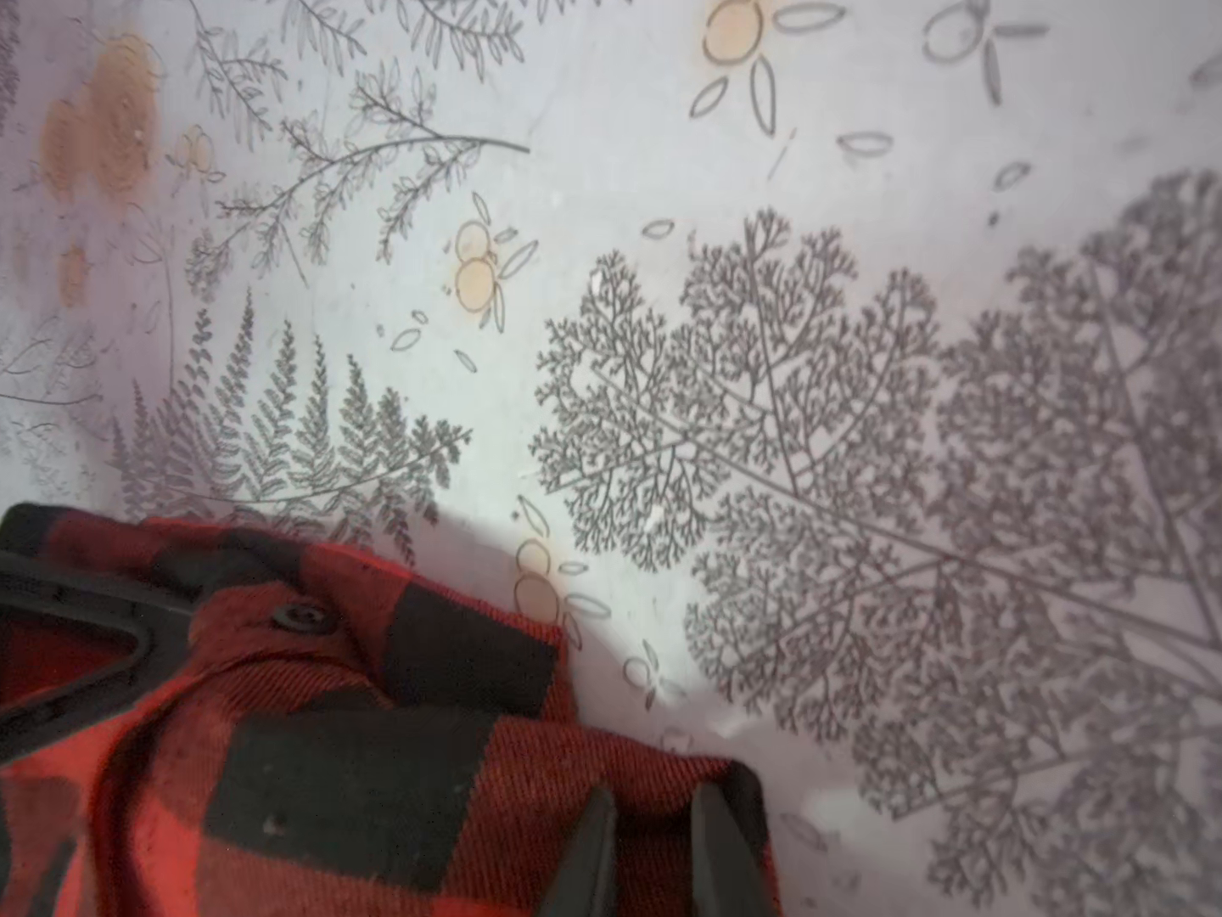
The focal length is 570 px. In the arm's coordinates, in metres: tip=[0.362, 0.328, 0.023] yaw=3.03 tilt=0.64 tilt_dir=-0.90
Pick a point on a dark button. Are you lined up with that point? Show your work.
Dark button: pixel (299, 617)
Going straight down, the gripper lands at: (650, 823)
Gap right in the picture ≈ -0.081 m
Gap up in the picture ≈ 0.025 m
Picture right, in the arm's axes = (cos(yaw), sin(yaw)) = (cos(3.03), sin(3.03)) = (-0.994, 0.111)
Picture up, in the arm's axes = (-sin(yaw), cos(yaw)) = (-0.111, -0.994)
Move = gap right × picture right + gap up × picture up = -0.081 × (-0.994, 0.111) + 0.025 × (-0.111, -0.994) = (0.078, -0.034) m
Goal = tip + move = (0.362, 0.328) + (0.078, -0.034) = (0.440, 0.294) m
Distance to move = √(0.078² + (-0.034)²) = 0.085 m
Lined up (within 0.02 m)? 0.085 ≥ 0.02, so no
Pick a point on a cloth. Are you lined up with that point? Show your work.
Cloth: pixel (294, 843)
Going straight down, the gripper lands at: (650, 823)
Gap right in the picture ≈ -0.045 m
Gap up in the picture ≈ 0.001 m
Picture right, in the arm's axes = (cos(yaw), sin(yaw)) = (cos(3.03), sin(3.03)) = (-0.994, 0.111)
Picture up, in the arm's axes = (-sin(yaw), cos(yaw)) = (-0.111, -0.994)
Move = gap right × picture right + gap up × picture up = -0.045 × (-0.994, 0.111) + 0.001 × (-0.111, -0.994) = (0.045, -0.006) m
Goal = tip + move = (0.362, 0.328) + (0.045, -0.006) = (0.407, 0.322) m
Distance to move = √(0.045² + (-0.006)²) = 0.045 m
Lined up (within 0.02 m)? 0.045 ≥ 0.02, so no
